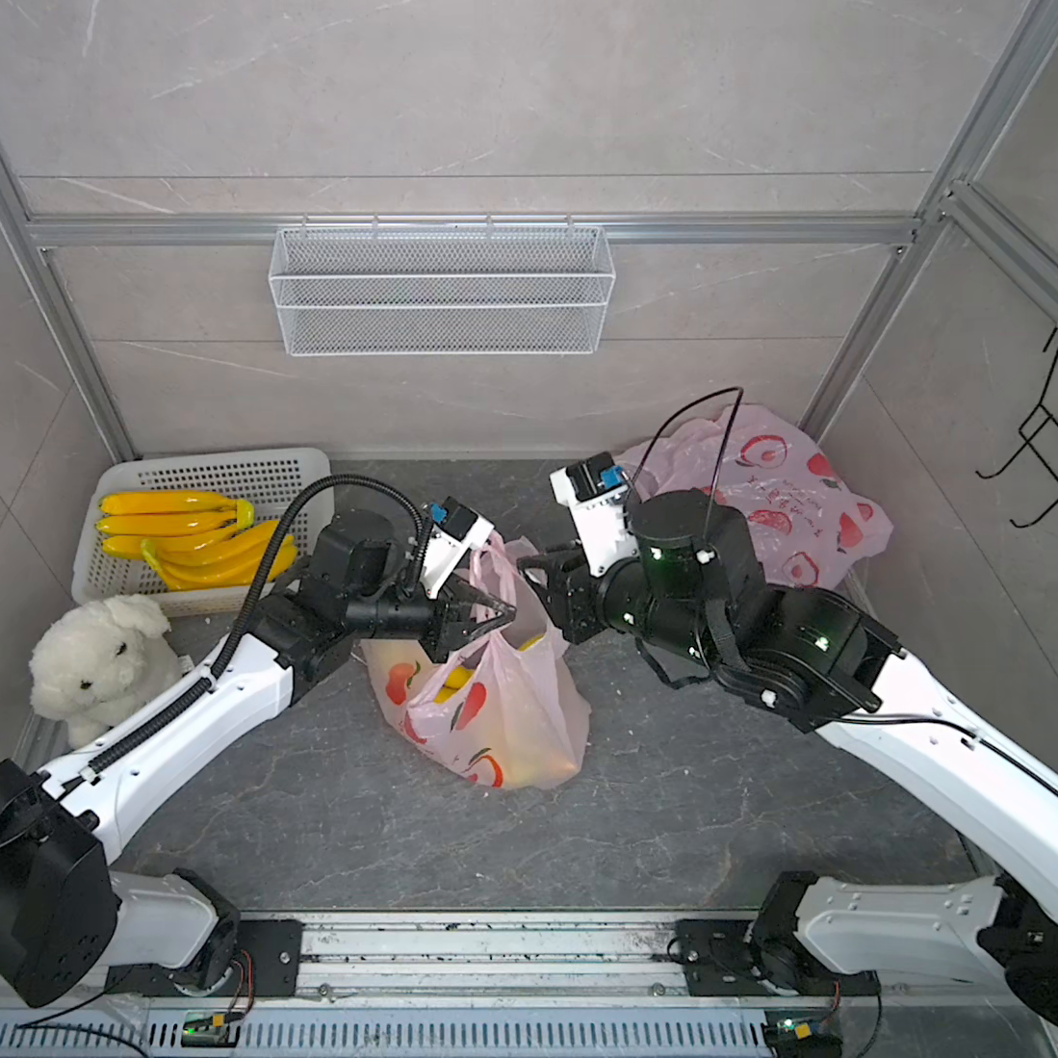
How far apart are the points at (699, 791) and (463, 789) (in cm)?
29.2
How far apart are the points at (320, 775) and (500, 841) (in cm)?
23.5
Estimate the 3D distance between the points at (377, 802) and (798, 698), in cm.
57.1
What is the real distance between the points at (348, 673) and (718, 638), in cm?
60.4
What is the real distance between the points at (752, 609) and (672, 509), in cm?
8.6
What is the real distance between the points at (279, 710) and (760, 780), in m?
0.644
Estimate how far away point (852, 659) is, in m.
0.436
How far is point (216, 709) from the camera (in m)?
0.507
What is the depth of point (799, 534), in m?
1.021
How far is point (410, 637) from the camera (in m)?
0.668
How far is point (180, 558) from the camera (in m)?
1.028
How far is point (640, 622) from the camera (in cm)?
52.9
